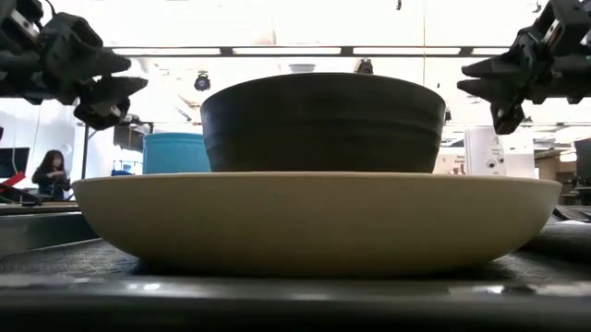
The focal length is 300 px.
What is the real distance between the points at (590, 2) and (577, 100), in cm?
13.1
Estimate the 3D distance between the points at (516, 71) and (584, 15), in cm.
7.5
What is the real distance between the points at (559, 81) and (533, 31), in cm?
8.8
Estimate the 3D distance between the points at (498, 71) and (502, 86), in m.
0.051
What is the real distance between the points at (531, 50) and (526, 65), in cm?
1.7
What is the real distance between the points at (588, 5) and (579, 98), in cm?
12.7
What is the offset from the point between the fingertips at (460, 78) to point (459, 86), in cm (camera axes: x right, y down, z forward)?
0.2, 0.8, 0.7
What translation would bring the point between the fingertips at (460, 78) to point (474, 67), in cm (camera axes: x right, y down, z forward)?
0.9, -1.0, -1.8
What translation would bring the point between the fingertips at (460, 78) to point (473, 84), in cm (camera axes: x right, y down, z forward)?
2.1, 0.6, 0.5
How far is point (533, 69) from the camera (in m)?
0.354
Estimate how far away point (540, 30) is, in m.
0.400
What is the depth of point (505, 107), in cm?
41.3
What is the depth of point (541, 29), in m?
0.398
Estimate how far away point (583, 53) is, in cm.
36.8
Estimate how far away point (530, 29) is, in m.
0.408
